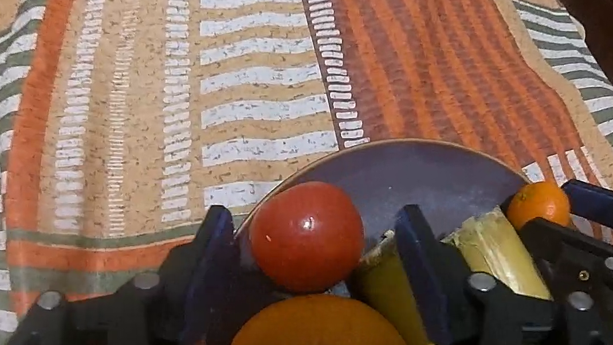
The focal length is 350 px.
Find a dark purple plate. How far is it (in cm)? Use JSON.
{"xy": [453, 183], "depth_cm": 16.9}
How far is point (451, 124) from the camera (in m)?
0.207
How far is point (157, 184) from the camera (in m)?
0.170
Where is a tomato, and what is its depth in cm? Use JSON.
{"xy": [307, 232], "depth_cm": 11.8}
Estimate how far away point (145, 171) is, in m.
0.174
